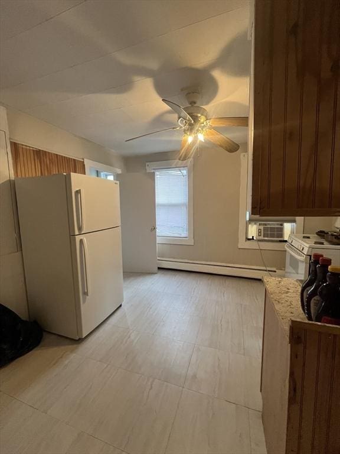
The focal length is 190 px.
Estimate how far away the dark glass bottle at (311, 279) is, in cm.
84.2
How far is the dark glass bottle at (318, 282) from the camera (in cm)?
74.9
